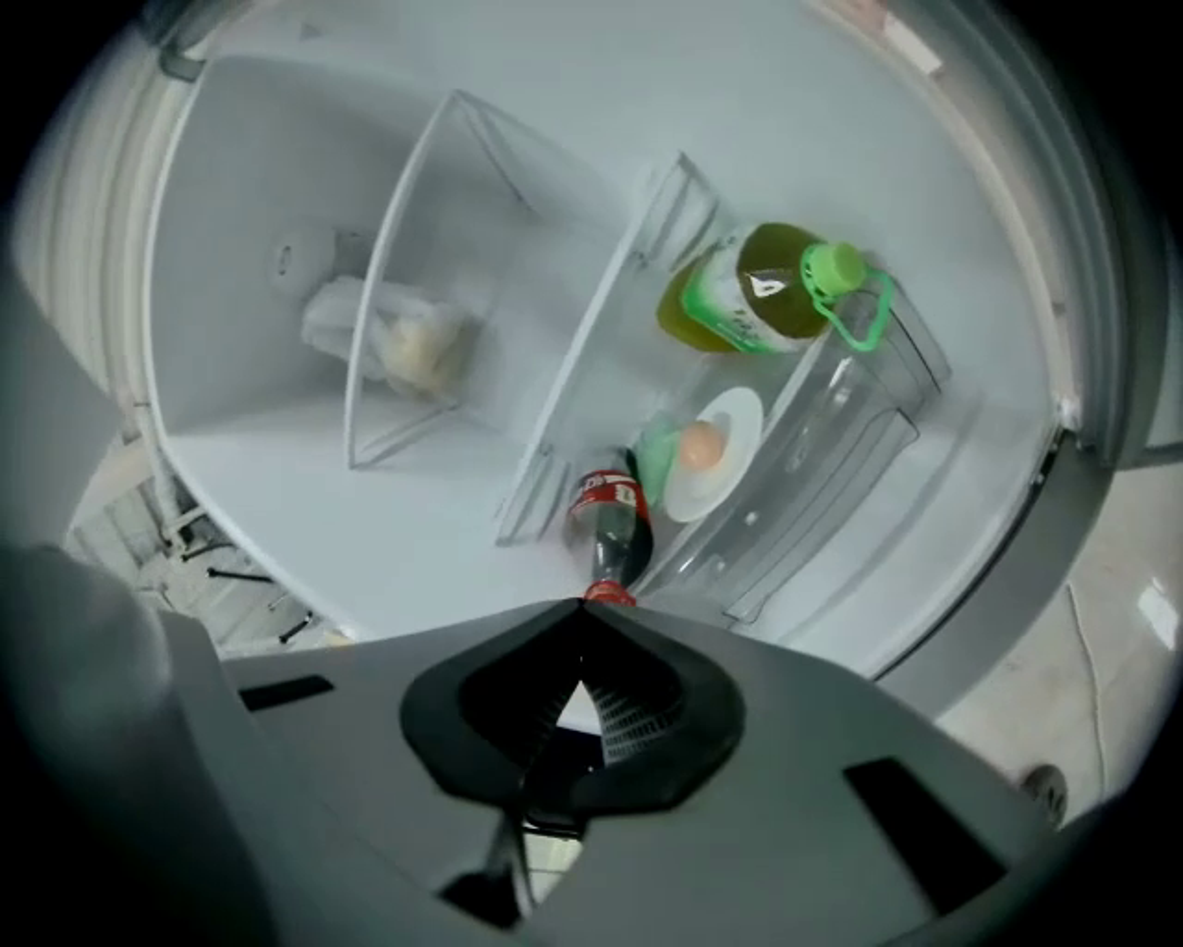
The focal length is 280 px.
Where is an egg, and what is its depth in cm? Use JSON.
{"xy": [699, 448], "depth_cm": 26.1}
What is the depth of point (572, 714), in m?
0.192
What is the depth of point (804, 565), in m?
0.264
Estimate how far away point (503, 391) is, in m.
0.508
